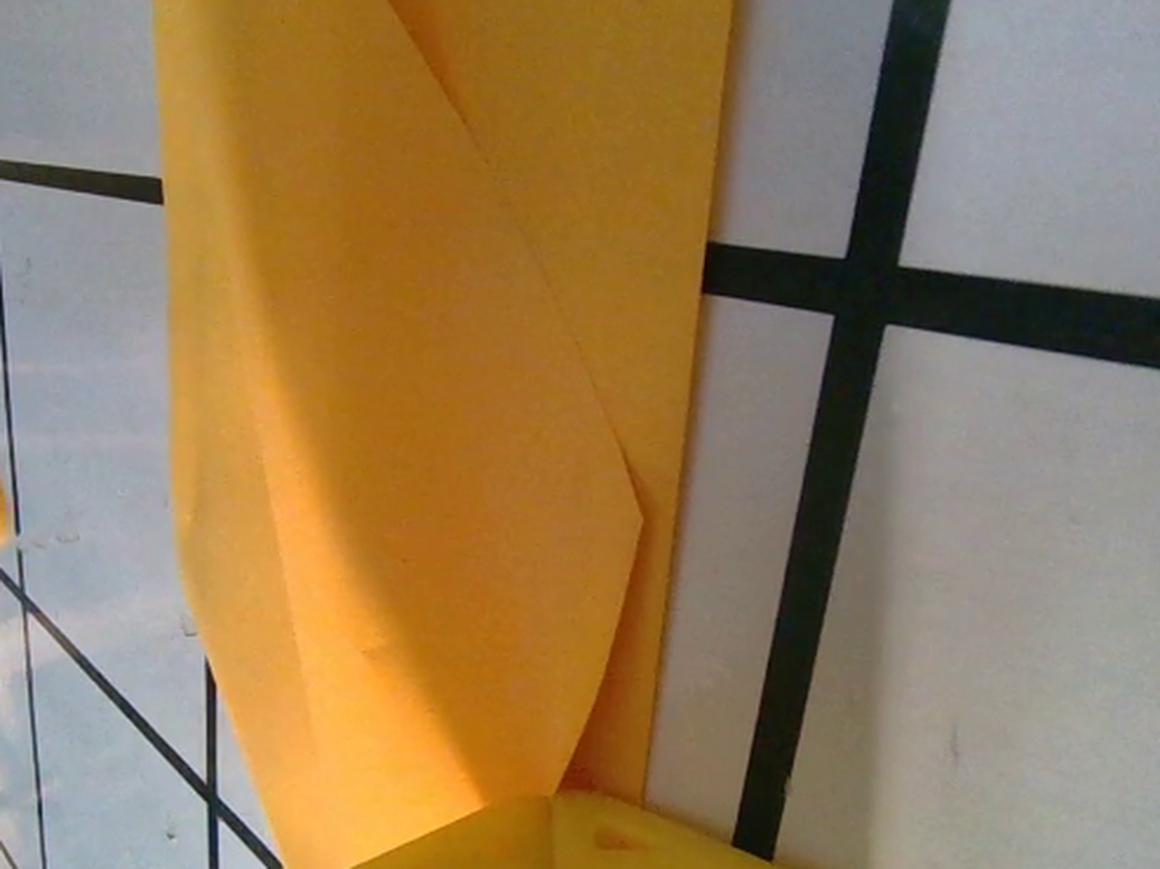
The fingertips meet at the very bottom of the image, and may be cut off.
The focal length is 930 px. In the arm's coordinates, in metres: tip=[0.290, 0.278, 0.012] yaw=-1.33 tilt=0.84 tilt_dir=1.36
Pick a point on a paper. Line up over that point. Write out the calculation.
Paper: at (444, 135)
Where the gripper would land: (572, 834)
Error right in the image ≈ -0.010 m
Error up in the image ≈ 0.071 m
Image right, in the arm's axes = (cos(yaw), sin(yaw)) = (cos(-1.33), sin(-1.33)) = (0.238, -0.971)
Image up, in the arm's axes = (-sin(yaw), cos(yaw)) = (0.971, 0.238)
Move = error right × image right + error up × image up = -0.010 × (0.238, -0.971) + 0.071 × (0.971, 0.238) = (0.067, 0.027) m
Target = tip + move = (0.290, 0.278) + (0.067, 0.027) = (0.357, 0.305) m
Distance to move = √(0.067² + 0.027²) = 0.072 m
Lined up to begin with (within 0.02 m)? 0.072 ≥ 0.02, so no
